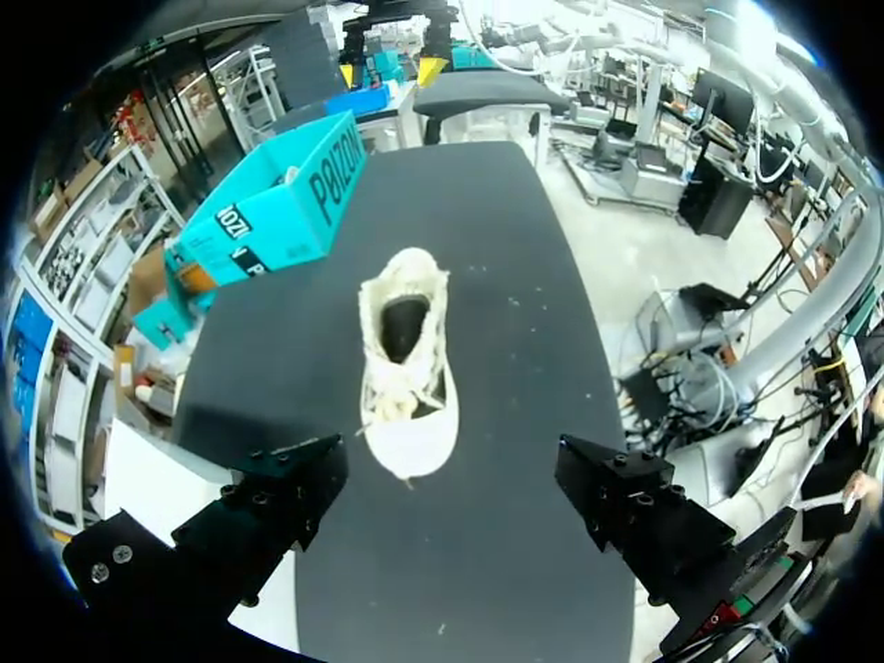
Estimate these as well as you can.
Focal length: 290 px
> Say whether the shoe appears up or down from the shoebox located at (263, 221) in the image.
Down
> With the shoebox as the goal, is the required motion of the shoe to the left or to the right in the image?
Left
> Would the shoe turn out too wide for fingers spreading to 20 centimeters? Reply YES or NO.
NO
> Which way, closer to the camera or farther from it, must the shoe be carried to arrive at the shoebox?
Farther
